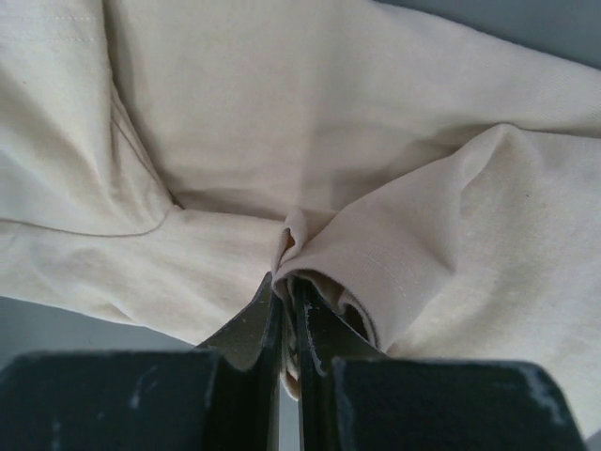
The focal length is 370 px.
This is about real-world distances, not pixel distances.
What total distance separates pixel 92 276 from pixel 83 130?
91 millimetres

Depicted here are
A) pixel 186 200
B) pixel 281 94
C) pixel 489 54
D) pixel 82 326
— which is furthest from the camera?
pixel 82 326

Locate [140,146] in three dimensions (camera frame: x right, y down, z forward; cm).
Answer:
(-6.8, -3.5, 15.6)

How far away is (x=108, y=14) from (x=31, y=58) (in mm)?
36

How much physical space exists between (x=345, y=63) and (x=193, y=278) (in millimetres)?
126

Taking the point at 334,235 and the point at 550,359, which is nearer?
the point at 334,235

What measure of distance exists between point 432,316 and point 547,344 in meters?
0.054

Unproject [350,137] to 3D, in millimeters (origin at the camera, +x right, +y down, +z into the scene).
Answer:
(19, -35, 142)

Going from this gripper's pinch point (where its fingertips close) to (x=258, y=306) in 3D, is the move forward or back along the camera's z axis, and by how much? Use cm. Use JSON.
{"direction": "back", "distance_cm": 4.6}

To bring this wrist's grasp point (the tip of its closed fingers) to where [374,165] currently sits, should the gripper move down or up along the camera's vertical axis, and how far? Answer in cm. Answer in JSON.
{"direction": "up", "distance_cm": 4.5}

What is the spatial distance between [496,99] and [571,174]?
40mm

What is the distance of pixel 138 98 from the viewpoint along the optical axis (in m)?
0.152

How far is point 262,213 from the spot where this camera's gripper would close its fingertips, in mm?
36

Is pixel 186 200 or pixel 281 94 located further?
pixel 186 200

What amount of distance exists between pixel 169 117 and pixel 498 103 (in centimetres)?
12.7

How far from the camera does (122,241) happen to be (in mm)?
187

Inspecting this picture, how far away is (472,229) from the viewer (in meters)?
0.151

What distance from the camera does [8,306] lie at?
26.1cm

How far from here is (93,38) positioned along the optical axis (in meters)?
0.133

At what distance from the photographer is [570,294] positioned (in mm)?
155

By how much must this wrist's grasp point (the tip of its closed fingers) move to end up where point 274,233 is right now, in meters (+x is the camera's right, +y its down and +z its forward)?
(-0.008, -0.018, 0.017)

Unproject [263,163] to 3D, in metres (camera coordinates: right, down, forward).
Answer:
(-0.016, -0.027, 0.155)

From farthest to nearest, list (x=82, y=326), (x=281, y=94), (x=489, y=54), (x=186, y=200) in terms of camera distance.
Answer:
(x=82, y=326)
(x=186, y=200)
(x=281, y=94)
(x=489, y=54)

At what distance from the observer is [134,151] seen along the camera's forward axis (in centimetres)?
15.4

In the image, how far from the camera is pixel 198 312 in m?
0.202

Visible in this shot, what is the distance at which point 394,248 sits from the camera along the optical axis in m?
0.132

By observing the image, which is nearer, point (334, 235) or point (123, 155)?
point (334, 235)
